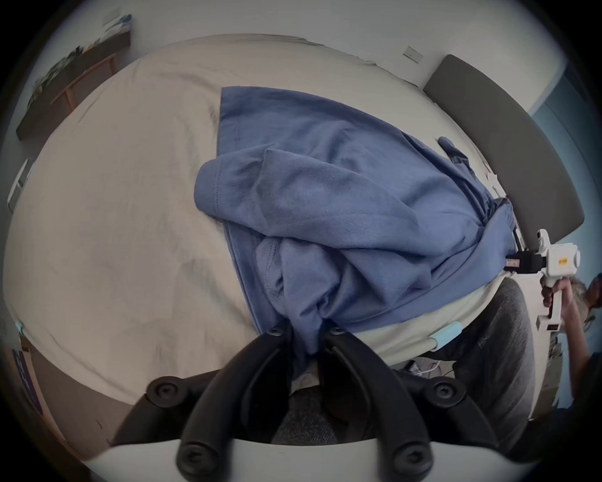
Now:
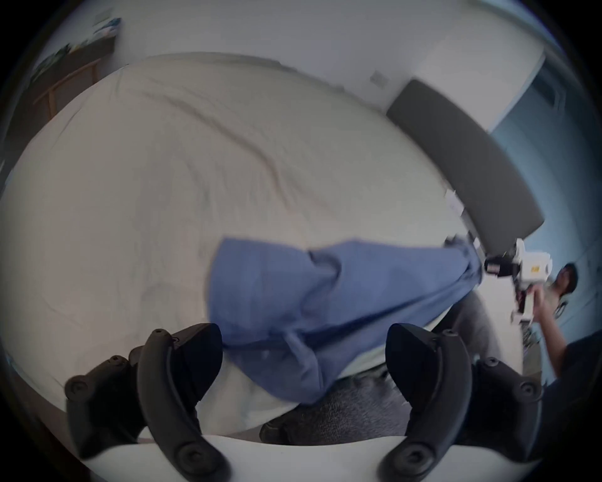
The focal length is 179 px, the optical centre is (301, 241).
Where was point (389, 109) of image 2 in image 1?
[426, 85]
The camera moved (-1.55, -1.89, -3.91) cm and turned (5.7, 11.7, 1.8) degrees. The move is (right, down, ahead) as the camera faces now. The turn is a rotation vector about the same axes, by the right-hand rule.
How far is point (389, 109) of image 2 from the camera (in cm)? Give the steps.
Match in image 1: (426, 85)
Lens distortion: too large to triangulate
Depth by eye ≈ 120.5 cm
